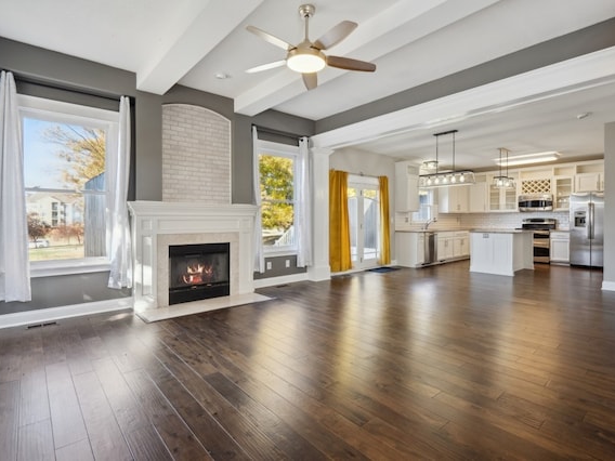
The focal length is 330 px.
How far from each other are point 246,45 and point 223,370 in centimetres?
333

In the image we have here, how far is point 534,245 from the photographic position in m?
9.36

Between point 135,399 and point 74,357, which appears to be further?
point 74,357

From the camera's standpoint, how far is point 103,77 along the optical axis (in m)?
4.17

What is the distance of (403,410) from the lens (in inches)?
82.0

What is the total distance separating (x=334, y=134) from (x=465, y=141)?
9.59 ft

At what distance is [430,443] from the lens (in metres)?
1.78

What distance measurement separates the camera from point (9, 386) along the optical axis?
7.93ft

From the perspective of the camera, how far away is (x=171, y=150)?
4.89 m

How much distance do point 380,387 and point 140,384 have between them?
175 centimetres

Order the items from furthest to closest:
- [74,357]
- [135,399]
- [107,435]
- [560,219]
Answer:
[560,219], [74,357], [135,399], [107,435]

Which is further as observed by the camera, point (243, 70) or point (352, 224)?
point (352, 224)

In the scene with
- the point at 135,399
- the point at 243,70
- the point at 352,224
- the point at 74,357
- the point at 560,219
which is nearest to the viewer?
the point at 135,399

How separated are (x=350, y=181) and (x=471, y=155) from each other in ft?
11.0

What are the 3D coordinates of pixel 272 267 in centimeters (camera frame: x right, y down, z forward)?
(-65, 69, 617)

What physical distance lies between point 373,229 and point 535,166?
5.33 metres

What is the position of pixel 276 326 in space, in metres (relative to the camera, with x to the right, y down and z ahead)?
(-0.35, 1.09, 3.78)

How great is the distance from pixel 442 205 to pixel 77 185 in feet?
31.4

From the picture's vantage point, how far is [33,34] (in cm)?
350

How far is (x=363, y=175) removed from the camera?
7917mm

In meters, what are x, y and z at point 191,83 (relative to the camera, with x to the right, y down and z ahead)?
(-1.66, -2.10, 4.76)

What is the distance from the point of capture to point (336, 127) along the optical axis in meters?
6.13

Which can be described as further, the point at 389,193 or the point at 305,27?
the point at 389,193
